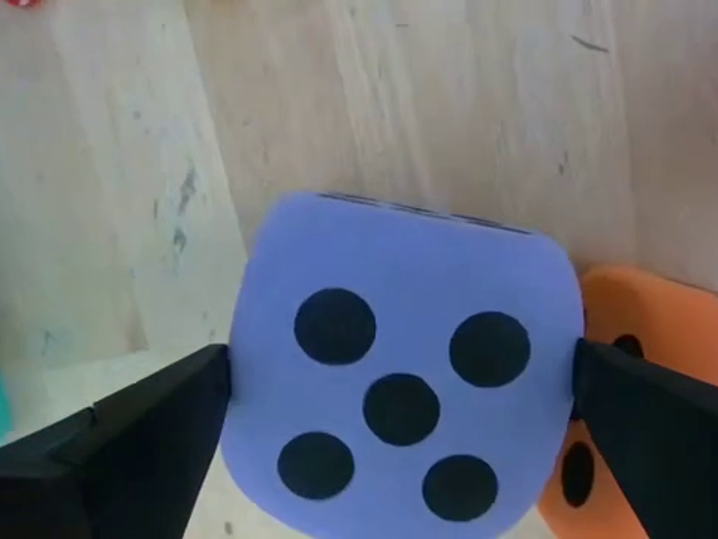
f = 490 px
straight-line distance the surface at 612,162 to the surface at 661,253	4 cm
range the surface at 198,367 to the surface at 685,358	11 cm
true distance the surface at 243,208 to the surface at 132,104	5 cm
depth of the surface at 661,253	17 cm
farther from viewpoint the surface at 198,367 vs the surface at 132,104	the surface at 132,104
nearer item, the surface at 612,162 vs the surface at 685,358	the surface at 685,358
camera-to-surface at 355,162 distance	17 cm
